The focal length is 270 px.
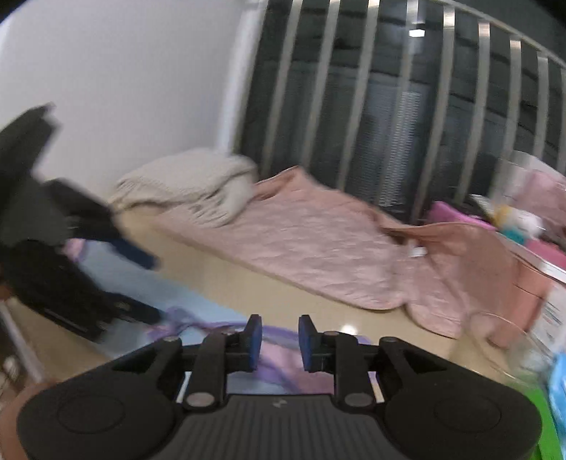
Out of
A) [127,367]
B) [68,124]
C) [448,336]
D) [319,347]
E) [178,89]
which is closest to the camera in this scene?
[127,367]

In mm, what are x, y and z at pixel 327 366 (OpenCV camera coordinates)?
(16, 49, 87)

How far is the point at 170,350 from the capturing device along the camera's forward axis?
0.076 metres

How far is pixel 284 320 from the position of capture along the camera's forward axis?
0.298 metres

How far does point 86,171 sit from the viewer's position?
0.541m

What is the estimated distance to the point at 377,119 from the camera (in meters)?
0.822

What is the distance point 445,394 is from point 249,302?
11.48 inches

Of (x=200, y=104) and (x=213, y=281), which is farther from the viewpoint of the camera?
(x=200, y=104)

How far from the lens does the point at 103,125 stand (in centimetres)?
54.9

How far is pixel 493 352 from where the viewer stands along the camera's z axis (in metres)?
0.258

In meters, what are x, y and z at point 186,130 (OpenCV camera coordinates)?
(-0.359, -0.378, 0.915)

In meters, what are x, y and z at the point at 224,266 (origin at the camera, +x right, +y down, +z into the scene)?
(-0.089, 0.054, 0.400)

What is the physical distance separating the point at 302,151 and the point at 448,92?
1.876 feet

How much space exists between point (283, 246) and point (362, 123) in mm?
587

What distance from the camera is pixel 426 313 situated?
0.343 m

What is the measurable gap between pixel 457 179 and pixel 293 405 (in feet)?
3.058

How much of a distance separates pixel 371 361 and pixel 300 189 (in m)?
0.817

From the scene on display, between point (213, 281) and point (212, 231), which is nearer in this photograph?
point (213, 281)

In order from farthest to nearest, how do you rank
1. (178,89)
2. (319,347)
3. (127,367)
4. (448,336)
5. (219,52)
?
1. (219,52)
2. (178,89)
3. (448,336)
4. (319,347)
5. (127,367)

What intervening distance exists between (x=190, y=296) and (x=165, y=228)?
23.1 centimetres

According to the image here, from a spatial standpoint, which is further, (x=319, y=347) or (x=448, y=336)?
(x=448, y=336)

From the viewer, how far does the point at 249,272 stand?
1.297 feet

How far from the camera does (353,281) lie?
409 mm
